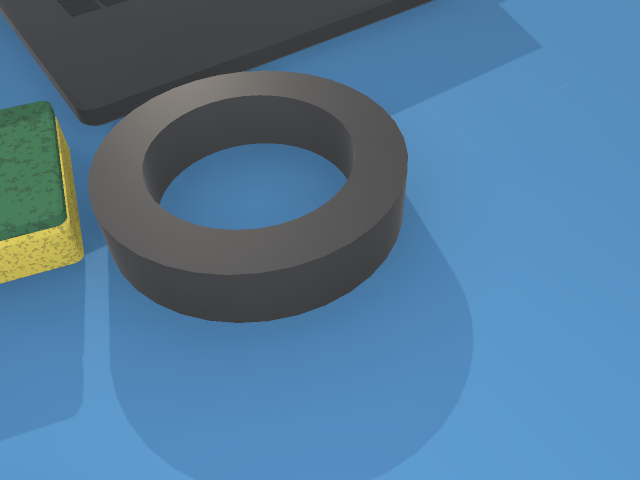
Say the depth of the spot at (281, 433). Roughly is fine. 0.17 meters
Which of the spot at (362, 463) or the spot at (58, 111) is the shorter distance from the camera? The spot at (362, 463)
The spot at (41, 97): less than 0.17 meters from camera? Return a boolean. False
From the camera, how far is the spot at (319, 199)? Roughly is fine. 0.24 meters
For my depth test, please say which of the spot at (134, 284) and the spot at (116, 53) is the farther object. The spot at (116, 53)
